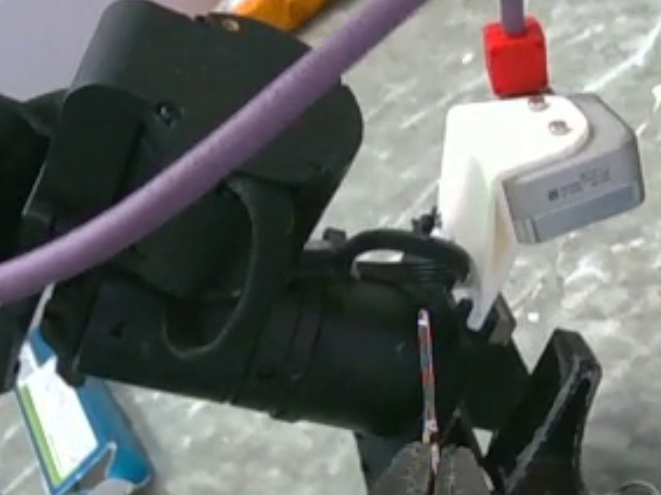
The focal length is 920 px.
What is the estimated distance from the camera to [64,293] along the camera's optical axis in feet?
0.88

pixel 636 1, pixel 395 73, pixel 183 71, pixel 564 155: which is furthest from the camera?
pixel 395 73

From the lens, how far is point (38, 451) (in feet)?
2.00

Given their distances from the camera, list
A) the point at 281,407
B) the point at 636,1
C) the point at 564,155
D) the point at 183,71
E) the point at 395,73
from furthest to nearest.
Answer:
the point at 395,73 → the point at 636,1 → the point at 281,407 → the point at 564,155 → the point at 183,71

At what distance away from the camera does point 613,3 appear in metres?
0.60

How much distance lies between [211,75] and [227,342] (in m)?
0.08

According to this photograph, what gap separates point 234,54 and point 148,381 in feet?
0.33

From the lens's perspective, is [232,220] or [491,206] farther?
[491,206]

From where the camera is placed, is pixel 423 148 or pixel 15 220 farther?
pixel 423 148

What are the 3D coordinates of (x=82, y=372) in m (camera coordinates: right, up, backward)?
(-0.071, -0.037, -0.279)

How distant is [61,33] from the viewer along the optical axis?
873mm

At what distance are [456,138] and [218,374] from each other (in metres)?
0.10

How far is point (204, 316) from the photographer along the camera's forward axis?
268mm

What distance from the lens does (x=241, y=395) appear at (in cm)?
28.5

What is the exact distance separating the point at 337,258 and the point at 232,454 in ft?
0.97

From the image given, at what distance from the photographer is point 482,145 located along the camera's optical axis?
0.27 m

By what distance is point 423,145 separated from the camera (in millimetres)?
629

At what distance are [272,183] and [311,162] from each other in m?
0.01

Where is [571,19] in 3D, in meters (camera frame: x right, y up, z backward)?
(0.162, 0.153, -0.618)

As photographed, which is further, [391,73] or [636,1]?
[391,73]

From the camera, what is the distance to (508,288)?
0.50m

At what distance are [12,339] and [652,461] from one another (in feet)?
0.85

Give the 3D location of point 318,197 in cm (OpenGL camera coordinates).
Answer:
(-0.2, 1.2, -23.4)
